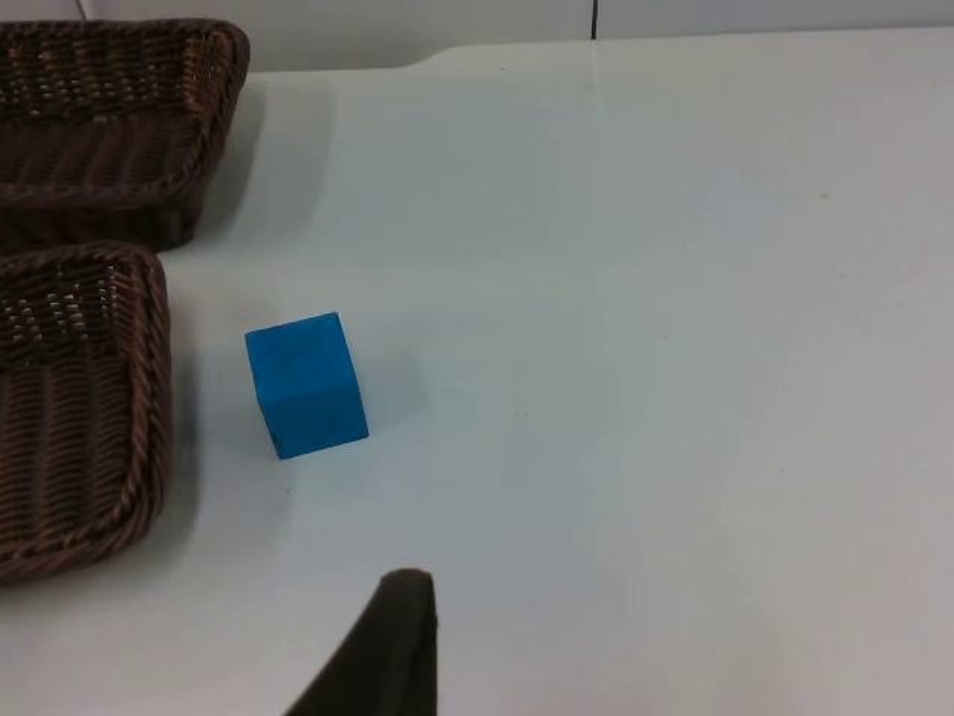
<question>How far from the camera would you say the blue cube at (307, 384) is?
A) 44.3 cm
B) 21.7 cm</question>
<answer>A)</answer>
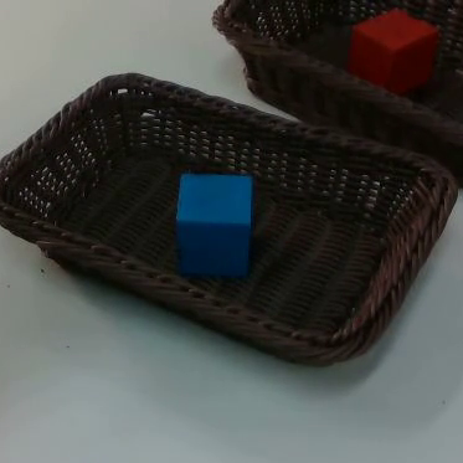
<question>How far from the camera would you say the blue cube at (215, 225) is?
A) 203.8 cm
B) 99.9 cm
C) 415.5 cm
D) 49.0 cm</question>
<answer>D)</answer>
